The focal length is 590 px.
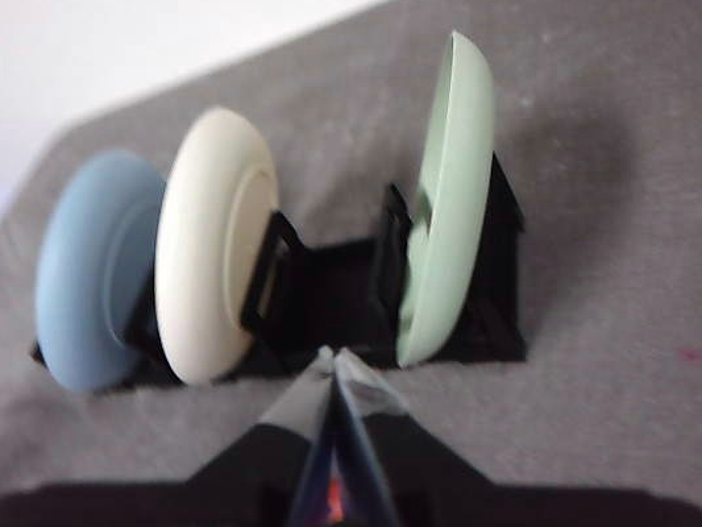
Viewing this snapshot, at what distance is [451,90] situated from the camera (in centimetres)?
27.6

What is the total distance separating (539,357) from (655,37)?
0.293 m

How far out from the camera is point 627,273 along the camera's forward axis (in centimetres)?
38.2

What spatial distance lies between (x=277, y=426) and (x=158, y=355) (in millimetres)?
428

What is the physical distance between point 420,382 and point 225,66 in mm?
637

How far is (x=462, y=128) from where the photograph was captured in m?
0.270

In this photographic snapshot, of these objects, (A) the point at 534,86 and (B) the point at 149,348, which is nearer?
(B) the point at 149,348

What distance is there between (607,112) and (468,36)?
8.11 inches

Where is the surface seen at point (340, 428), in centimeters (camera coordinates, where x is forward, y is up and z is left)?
(11.4, -3.2, 0.2)

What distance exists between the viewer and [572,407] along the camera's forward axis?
1.150 ft

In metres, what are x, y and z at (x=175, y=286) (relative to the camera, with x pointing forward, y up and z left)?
(0.338, -0.013, 0.100)

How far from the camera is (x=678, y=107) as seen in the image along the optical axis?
1.424ft

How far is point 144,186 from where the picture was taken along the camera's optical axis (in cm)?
48.2

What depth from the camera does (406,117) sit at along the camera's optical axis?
586mm

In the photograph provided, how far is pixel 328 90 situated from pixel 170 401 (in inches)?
15.21

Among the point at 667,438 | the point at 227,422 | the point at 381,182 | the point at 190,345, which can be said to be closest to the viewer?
the point at 667,438

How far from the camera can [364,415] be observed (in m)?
0.100

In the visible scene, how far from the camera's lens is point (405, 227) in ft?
1.472

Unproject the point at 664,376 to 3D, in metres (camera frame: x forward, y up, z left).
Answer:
(0.336, -0.062, -0.173)

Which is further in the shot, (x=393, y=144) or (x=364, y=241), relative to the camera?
(x=393, y=144)

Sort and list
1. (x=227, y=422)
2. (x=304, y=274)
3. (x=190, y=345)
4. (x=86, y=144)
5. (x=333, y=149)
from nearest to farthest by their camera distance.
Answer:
(x=190, y=345), (x=227, y=422), (x=304, y=274), (x=333, y=149), (x=86, y=144)

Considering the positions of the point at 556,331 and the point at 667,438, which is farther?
the point at 556,331

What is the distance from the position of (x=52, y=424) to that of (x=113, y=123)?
54.8 cm
